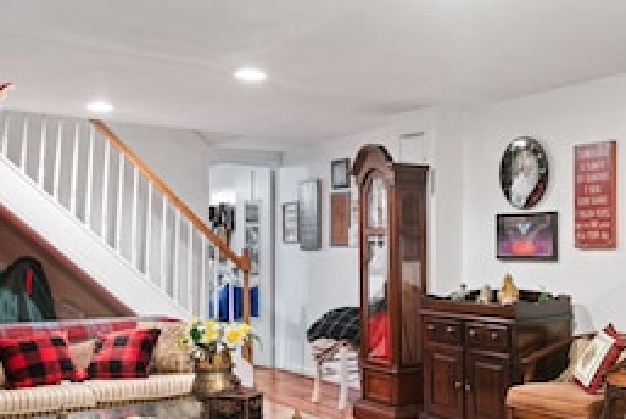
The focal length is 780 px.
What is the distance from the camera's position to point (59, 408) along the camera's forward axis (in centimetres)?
496

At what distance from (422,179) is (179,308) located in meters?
2.33

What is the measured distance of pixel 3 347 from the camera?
5228 millimetres

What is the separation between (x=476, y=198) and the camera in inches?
223

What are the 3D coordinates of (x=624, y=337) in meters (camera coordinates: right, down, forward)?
(1.71, 0.70, 4.05)

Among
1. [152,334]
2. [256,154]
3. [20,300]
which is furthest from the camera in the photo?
[256,154]

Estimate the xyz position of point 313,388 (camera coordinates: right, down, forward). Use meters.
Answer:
(0.01, 1.68, 7.41)

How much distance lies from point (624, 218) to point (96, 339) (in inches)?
138

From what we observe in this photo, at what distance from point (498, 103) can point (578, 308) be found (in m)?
1.60

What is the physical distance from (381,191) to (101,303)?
8.62 feet

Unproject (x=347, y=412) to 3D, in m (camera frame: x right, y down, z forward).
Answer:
(0.27, 1.59, 6.10)

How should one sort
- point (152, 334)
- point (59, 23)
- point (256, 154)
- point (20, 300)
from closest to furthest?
1. point (59, 23)
2. point (152, 334)
3. point (20, 300)
4. point (256, 154)

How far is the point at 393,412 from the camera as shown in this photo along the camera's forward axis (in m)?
5.46

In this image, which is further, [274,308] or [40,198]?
[274,308]

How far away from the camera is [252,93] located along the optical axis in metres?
5.59

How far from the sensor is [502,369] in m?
4.54

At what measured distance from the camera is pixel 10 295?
6931 mm

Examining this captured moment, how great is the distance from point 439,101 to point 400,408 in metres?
2.19

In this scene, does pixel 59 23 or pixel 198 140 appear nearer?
pixel 59 23

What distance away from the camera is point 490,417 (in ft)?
15.1

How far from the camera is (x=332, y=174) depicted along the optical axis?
7.60 metres

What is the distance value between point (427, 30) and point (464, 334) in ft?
6.47

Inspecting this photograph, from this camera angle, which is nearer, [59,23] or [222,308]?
[59,23]
